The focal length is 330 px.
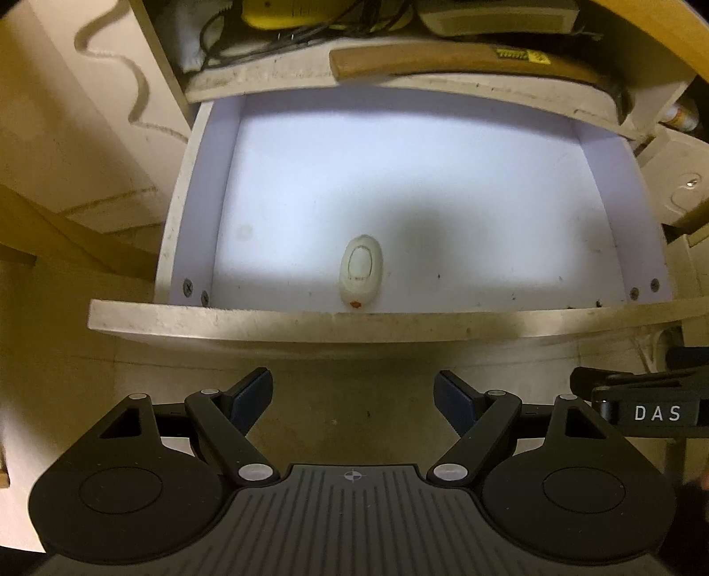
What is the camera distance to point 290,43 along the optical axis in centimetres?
20.9

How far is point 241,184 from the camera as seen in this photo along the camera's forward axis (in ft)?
0.91

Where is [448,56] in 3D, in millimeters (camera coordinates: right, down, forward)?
(72, -183, 192)

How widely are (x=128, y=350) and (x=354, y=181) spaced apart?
0.33 meters

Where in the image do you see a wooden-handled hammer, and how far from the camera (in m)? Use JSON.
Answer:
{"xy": [443, 61], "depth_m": 0.195}

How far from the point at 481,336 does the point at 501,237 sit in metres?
0.14

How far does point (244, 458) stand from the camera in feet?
0.21

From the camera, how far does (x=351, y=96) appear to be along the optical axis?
12.11 inches

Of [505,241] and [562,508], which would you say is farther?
[505,241]

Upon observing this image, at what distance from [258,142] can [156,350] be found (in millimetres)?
261

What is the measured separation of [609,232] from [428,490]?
1.183 ft

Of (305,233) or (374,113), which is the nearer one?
(305,233)

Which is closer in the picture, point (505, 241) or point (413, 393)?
point (505, 241)

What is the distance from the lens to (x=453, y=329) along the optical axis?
164mm

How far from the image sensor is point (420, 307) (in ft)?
0.83

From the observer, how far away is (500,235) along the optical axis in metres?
0.27

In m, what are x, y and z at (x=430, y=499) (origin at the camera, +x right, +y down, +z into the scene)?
(0.015, 0.038, 0.052)

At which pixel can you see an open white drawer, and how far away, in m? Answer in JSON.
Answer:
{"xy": [309, 321], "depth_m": 0.156}

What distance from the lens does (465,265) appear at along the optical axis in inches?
10.27
